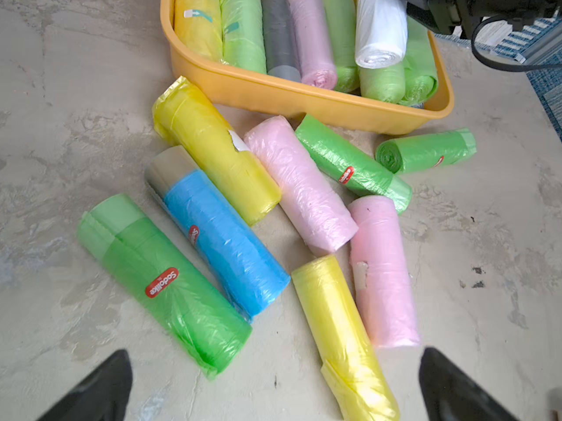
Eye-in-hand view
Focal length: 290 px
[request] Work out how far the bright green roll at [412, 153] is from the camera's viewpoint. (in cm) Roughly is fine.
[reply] 35 centimetres from the camera.
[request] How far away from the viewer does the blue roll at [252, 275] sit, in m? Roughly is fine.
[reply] Maybe 0.23 metres.
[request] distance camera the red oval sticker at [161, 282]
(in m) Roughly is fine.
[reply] Approximately 0.21 metres.
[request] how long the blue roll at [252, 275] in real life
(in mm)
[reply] It's 143 millimetres long.
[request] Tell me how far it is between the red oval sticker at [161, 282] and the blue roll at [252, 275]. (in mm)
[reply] Best guess: 66 millimetres.
